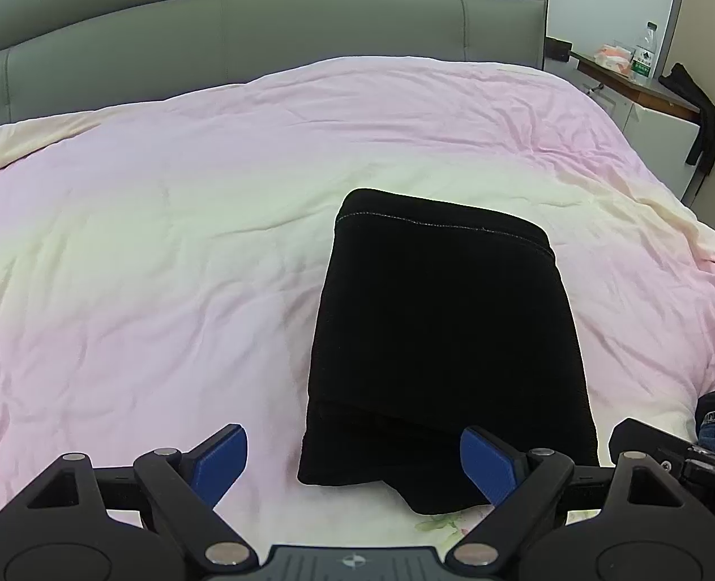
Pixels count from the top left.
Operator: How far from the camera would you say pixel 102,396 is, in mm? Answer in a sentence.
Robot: The distance from the camera to pixel 102,396 is 354 mm.
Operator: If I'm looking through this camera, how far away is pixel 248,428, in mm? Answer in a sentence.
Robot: Pixel 248,428 is at a depth of 348 mm.
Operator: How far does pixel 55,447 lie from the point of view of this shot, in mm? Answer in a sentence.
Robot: The range from the camera to pixel 55,447 is 307 mm.
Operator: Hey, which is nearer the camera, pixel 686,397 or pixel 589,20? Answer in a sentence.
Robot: Weighing pixel 686,397 against pixel 589,20 for camera distance, the nearer is pixel 686,397.
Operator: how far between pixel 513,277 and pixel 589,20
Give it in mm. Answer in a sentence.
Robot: distance from pixel 513,277 to pixel 589,20 is roughly 1465 mm
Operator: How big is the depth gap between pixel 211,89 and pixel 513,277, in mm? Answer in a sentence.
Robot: Relative to pixel 513,277, pixel 211,89 is further back by 424 mm.
